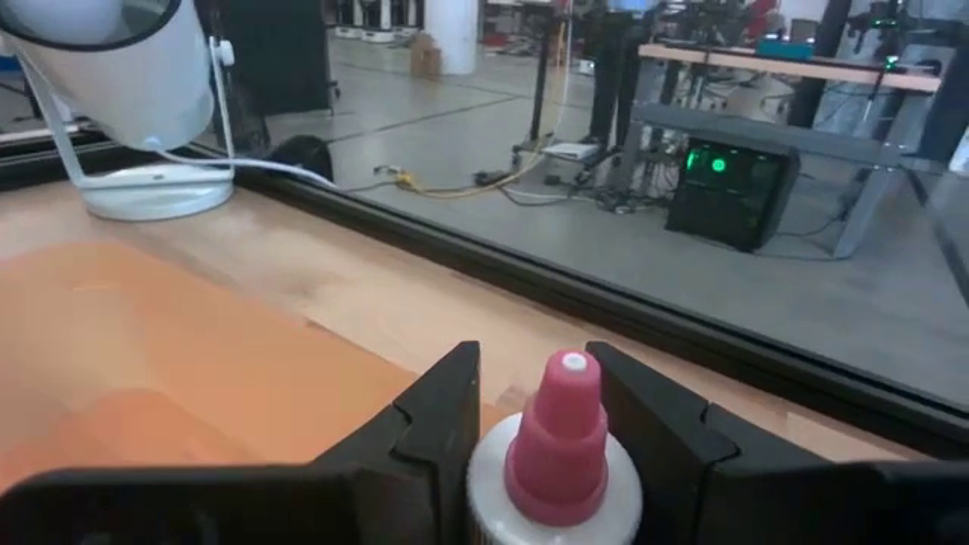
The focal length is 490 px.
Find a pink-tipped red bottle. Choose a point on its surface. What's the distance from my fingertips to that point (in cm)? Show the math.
Where the fingertips would meet: at (533, 358), depth ≈ 10.9 cm
Pink-tipped red bottle: at (553, 479), depth ≈ 6.6 cm
Ahead = object depth - fingertip depth = 6.6 - 10.9 = -4.3 cm
Right of the fingertips ≈ -0.1 cm
Down from the fingertips ≈ 0.9 cm
Distance = √(ahead² + right² + down²) = √((-4.3)² + (-0.1)² + 0.9²) = 4.4 cm
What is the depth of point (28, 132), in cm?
49.0
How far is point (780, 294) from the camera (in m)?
2.031
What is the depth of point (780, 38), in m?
2.403
